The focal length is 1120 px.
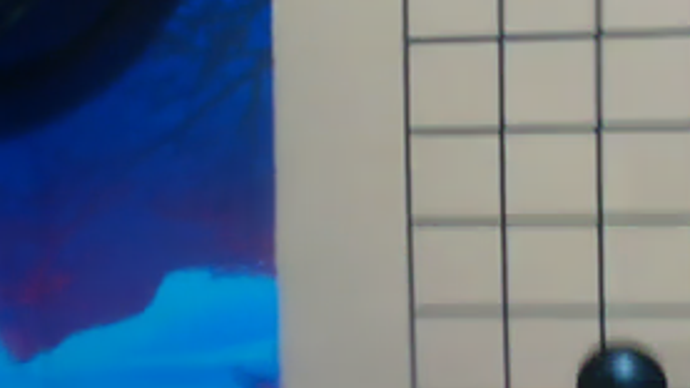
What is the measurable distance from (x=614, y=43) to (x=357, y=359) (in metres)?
0.101

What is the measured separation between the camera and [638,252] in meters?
0.263

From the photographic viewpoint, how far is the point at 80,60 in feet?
0.992

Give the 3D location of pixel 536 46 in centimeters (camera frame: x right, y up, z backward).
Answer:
(4.6, 3.6, -26.8)

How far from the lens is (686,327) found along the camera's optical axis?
260 millimetres

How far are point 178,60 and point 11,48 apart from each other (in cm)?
4.2

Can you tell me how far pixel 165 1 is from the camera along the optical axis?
0.296 meters

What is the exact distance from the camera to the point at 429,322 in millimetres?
279

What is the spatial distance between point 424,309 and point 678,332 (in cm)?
6.2

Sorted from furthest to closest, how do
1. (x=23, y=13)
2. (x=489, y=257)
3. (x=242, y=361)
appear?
(x=242, y=361) > (x=489, y=257) > (x=23, y=13)

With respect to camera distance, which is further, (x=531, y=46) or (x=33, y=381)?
(x=33, y=381)

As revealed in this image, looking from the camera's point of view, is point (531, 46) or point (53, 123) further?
point (53, 123)

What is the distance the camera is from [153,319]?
0.988ft

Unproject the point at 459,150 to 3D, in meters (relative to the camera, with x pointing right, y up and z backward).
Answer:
(0.028, 0.011, -0.275)

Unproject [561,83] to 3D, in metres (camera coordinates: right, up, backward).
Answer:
(0.052, 0.027, -0.267)

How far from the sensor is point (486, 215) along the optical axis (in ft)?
0.897

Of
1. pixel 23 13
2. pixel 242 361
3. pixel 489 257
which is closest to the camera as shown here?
pixel 23 13

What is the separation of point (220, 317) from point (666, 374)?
0.114 metres

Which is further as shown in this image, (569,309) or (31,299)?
(31,299)

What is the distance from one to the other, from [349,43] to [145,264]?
7.9cm

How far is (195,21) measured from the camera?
0.294 meters

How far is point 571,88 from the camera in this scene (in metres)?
0.266

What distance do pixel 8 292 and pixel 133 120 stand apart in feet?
0.190
